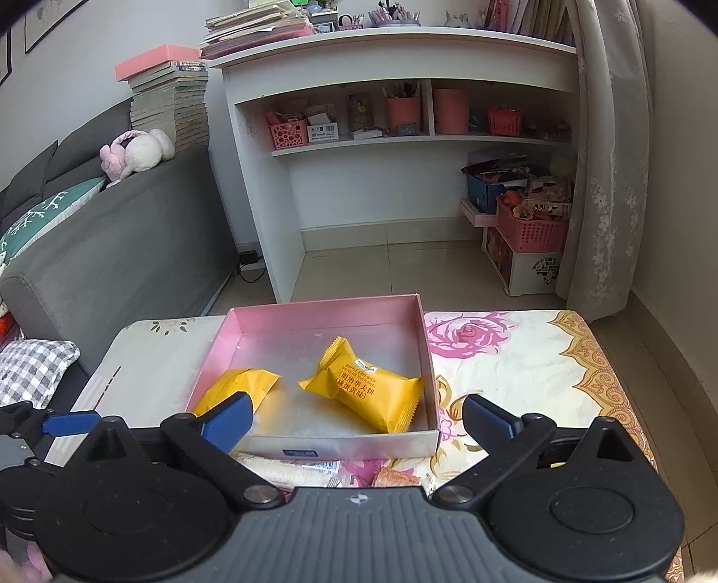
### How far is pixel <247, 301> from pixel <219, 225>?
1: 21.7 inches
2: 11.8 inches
2

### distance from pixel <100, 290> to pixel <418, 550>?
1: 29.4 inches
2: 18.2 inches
1

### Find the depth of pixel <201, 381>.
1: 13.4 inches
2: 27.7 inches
1

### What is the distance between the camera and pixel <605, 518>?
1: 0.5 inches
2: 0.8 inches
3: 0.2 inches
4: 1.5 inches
4

